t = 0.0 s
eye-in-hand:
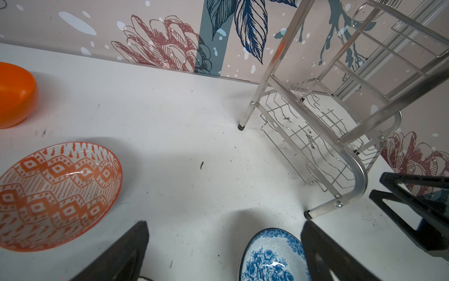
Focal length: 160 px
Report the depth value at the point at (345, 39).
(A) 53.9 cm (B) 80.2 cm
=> A
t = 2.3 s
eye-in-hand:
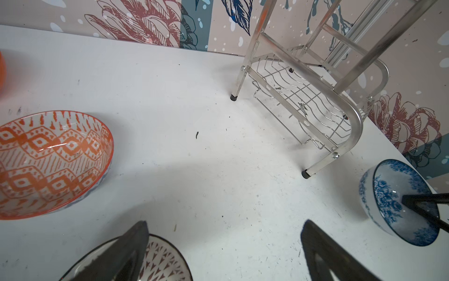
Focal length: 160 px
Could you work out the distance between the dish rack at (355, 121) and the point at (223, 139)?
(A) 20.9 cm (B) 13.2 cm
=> A
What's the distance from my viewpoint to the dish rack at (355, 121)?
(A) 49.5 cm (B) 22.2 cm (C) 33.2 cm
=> B
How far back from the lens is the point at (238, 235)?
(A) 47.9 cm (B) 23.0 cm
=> B
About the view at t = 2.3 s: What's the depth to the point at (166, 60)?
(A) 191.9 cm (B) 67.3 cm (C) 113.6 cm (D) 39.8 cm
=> D
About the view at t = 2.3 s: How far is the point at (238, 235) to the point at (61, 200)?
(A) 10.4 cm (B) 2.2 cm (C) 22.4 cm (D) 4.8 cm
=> C
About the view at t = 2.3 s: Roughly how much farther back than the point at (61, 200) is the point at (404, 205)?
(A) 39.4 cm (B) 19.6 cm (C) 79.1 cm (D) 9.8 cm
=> D
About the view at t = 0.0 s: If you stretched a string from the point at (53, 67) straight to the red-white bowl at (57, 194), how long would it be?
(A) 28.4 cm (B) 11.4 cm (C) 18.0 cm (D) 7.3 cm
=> A
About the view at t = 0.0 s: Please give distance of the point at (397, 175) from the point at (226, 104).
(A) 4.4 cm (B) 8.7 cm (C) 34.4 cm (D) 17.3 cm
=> C
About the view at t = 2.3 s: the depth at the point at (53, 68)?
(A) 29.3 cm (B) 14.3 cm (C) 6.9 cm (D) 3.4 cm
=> A
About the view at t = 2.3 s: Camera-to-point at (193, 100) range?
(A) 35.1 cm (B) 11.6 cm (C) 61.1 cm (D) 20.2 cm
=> A
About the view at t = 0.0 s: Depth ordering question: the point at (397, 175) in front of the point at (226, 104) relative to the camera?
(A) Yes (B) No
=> A
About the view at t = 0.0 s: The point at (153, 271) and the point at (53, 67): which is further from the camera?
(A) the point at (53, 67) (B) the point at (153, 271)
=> A
